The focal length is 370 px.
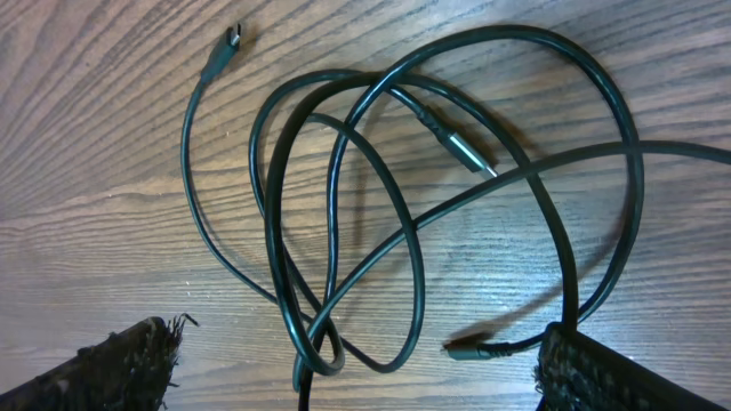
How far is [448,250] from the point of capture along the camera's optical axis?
0.191 metres

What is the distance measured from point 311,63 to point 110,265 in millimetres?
272

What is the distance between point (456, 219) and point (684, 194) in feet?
0.292

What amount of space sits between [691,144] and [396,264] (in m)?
0.136

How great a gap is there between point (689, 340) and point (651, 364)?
0.021 meters

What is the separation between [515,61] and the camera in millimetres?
145

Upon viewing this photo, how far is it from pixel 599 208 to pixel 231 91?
0.616 feet

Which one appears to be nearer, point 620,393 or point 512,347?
point 620,393

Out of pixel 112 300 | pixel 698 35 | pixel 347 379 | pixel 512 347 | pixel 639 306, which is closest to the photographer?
pixel 698 35

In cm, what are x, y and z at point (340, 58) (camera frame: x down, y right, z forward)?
(-6.7, -1.0, 17.1)

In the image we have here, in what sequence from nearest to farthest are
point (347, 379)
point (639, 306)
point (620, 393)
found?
point (620, 393), point (639, 306), point (347, 379)

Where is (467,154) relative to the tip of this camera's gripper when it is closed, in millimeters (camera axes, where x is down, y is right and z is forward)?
(-56, 45, 63)

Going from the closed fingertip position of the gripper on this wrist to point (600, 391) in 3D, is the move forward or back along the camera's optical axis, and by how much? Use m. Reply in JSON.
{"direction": "back", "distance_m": 0.022}

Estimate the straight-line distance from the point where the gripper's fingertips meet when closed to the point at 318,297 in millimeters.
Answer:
150

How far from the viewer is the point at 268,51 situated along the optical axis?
183 millimetres

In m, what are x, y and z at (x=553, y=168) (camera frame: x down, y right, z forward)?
(-0.015, 0.081, 0.156)

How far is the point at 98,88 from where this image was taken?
238 millimetres

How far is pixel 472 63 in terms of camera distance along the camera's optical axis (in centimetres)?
15.1

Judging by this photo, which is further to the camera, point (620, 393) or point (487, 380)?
point (487, 380)

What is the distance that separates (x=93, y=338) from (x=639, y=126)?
50.2 cm

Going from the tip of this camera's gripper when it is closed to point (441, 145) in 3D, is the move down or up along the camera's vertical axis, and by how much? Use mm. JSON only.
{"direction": "up", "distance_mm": 61}

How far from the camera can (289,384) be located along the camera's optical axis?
29.2 cm

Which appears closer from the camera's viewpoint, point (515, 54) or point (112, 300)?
point (515, 54)

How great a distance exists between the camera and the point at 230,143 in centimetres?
21.5

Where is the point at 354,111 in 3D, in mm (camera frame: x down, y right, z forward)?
(-41, -3, 164)

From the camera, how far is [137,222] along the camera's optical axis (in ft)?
0.918

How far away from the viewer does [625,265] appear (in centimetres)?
16.1
